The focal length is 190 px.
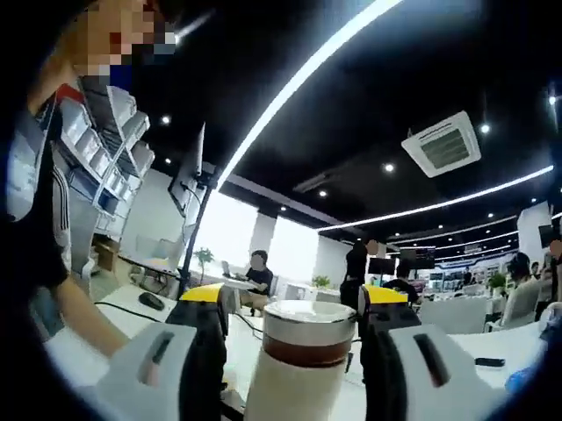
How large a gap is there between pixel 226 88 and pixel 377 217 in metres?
4.125

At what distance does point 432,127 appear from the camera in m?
1.525

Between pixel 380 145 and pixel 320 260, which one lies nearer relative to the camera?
pixel 380 145

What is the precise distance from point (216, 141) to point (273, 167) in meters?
1.210

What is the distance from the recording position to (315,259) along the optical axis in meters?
5.419

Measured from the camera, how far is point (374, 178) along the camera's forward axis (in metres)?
3.119

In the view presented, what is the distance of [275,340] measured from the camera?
3.19 inches

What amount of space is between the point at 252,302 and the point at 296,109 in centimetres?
257.1

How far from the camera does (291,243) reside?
17.174 feet

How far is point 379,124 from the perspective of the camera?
2.086m

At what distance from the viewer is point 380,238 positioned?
214.09 inches

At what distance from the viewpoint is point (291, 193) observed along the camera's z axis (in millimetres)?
4328

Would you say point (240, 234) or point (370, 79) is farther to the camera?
point (240, 234)

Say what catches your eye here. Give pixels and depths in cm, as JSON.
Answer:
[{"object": "cup lid", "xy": [310, 319], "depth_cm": 8.2}]

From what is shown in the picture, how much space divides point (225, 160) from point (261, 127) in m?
1.610

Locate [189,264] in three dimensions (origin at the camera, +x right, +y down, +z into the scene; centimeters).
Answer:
(-49.0, 28.7, 76.8)

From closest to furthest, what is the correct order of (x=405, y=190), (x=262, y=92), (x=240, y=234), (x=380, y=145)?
1. (x=262, y=92)
2. (x=380, y=145)
3. (x=405, y=190)
4. (x=240, y=234)

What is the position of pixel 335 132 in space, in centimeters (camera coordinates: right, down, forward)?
(62.2, -103.3, 243.2)
